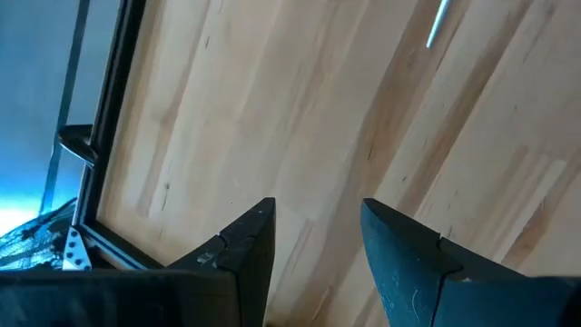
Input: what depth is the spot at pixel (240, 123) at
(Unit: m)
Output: 0.355
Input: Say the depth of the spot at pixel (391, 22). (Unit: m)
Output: 0.287
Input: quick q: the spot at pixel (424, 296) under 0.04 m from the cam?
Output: no
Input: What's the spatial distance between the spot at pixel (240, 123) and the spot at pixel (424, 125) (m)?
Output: 0.205
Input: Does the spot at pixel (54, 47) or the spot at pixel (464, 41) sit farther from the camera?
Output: spot at pixel (54, 47)
